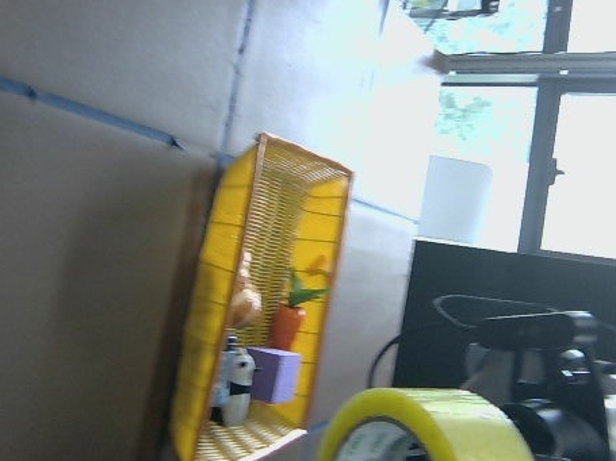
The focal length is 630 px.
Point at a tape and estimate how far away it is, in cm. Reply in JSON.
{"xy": [479, 457], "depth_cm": 26.5}
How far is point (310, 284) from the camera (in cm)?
93.0
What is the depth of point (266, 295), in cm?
87.4
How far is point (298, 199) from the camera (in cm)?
93.2
